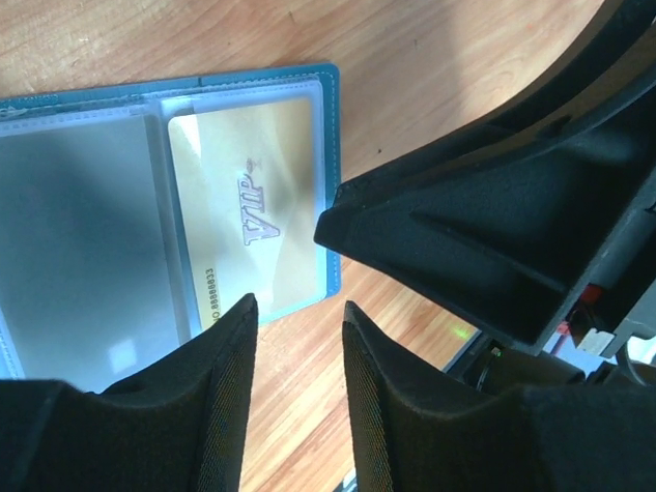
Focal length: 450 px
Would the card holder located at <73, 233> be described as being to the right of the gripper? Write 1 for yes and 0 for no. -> 0
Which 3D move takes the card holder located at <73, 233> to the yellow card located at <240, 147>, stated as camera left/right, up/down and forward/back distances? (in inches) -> Right: 1.7 in, up: 1.2 in and forward: 1.1 in.
